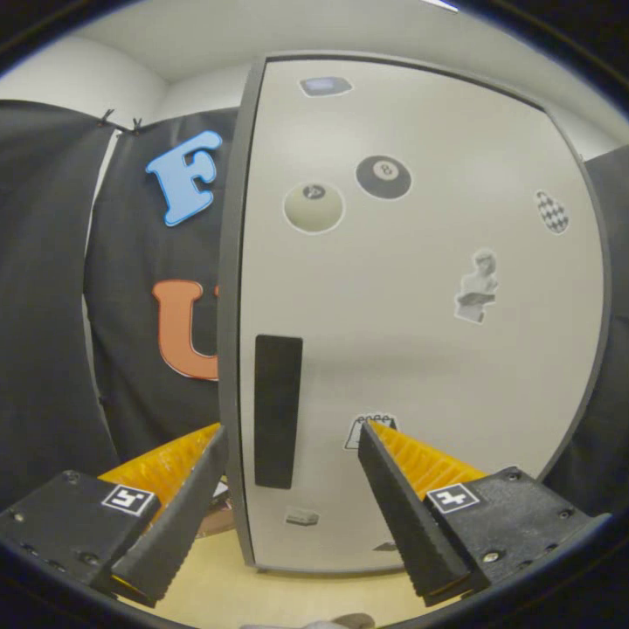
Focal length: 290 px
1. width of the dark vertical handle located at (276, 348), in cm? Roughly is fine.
3 cm.
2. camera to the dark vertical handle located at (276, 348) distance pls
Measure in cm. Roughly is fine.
21 cm.
